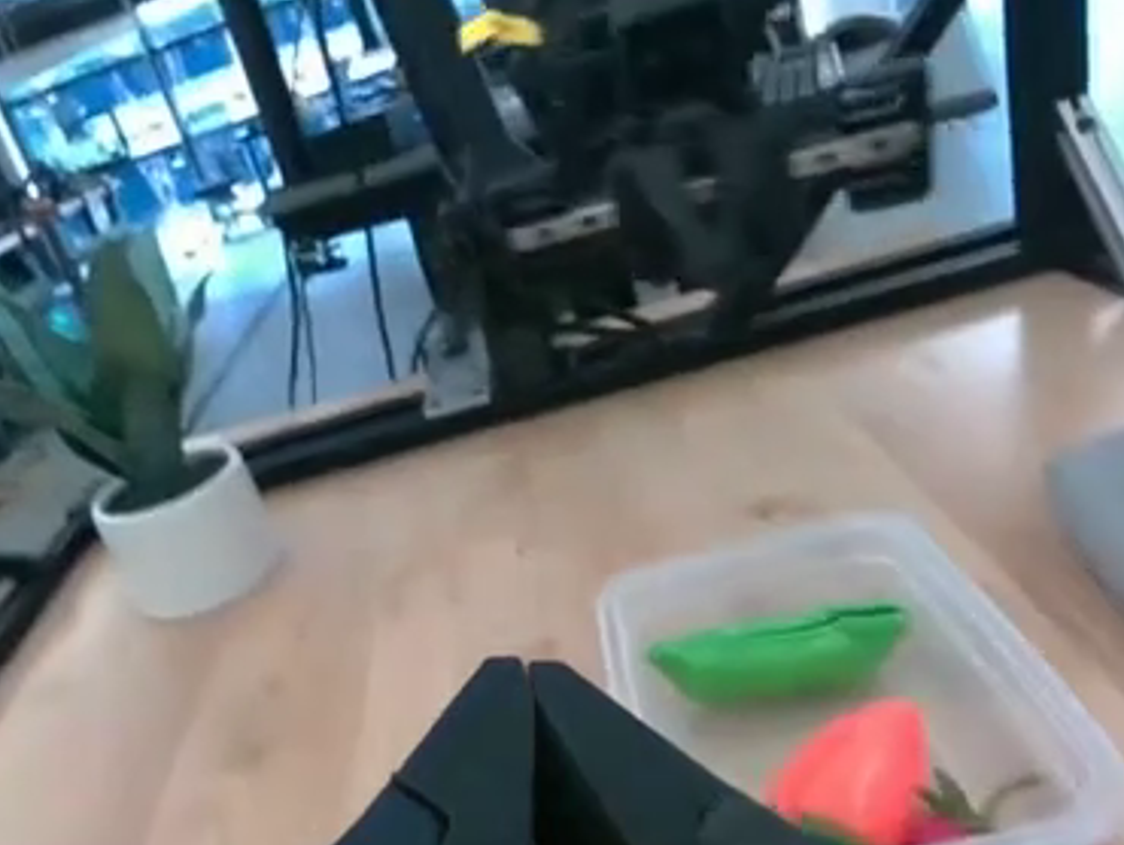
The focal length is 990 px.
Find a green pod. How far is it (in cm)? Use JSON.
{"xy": [785, 655], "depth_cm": 36.2}
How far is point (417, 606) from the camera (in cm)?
51.9
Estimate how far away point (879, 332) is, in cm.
64.4
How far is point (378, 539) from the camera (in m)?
0.603
